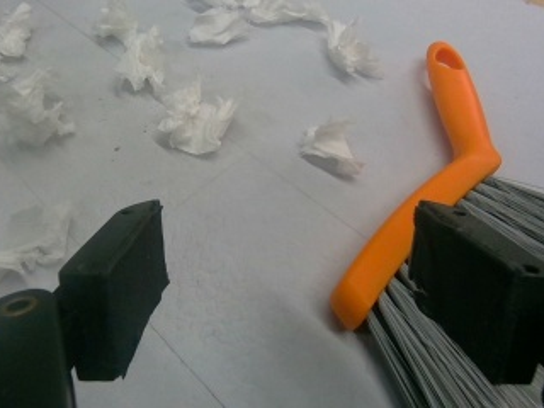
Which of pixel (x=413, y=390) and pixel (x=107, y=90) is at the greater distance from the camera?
pixel (x=107, y=90)
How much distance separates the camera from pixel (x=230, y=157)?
~19.2 cm
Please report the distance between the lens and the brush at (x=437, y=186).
~17.7 cm
